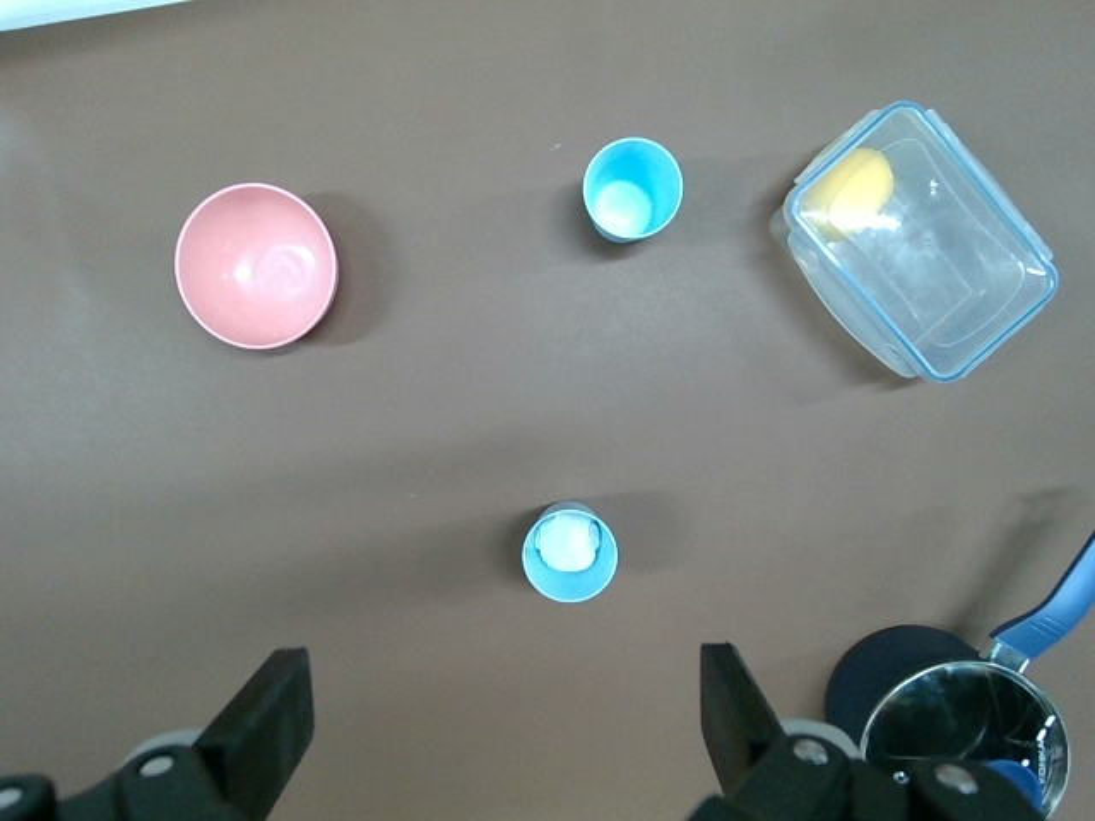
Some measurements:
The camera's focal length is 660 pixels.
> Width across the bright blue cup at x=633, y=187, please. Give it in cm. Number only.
8.3
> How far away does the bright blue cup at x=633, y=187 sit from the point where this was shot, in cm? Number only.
57.3
